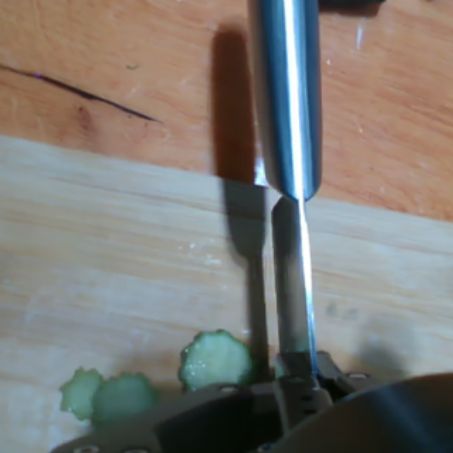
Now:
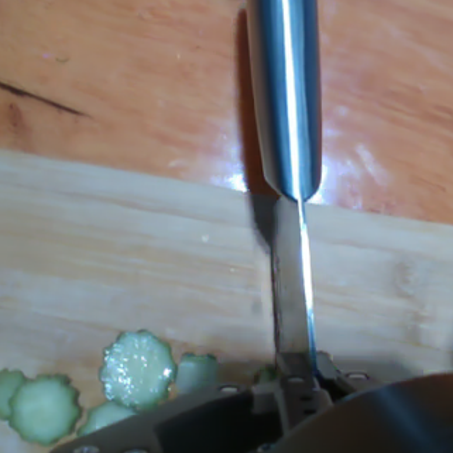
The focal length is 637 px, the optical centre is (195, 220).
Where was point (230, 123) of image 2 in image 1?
hidden
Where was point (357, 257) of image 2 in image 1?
[425, 262]
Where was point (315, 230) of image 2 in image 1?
[385, 235]
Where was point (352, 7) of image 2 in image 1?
[409, 30]
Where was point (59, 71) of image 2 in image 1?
[129, 77]
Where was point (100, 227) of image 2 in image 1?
[176, 229]
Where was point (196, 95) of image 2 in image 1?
hidden
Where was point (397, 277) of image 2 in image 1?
out of view
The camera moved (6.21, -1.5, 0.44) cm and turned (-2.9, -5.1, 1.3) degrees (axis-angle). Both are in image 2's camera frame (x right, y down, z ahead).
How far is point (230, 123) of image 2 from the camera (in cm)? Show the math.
Same point in image 1: hidden, so can't triangulate
Depth ≈ 31.6 cm
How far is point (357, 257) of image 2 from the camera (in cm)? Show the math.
Same point in image 1: (425, 262)
Lens distortion: small
Corrected for the turn = (425, 262) rotated by (2.9, 5.1, -1.3) degrees = (491, 225)
Disparity in x = 491 − 357 = 134 px
Pixels from centre = 491 − 195 = 296 px
Depth = (focal length × move right − pixels from centre × move ahead) ÷ disparity = (637 × 6.21 − 296 × 0.44) ÷ 134 = (3955.77 − 130.24) ÷ 134 = 3825.53 ÷ 134 = 28.5 cm
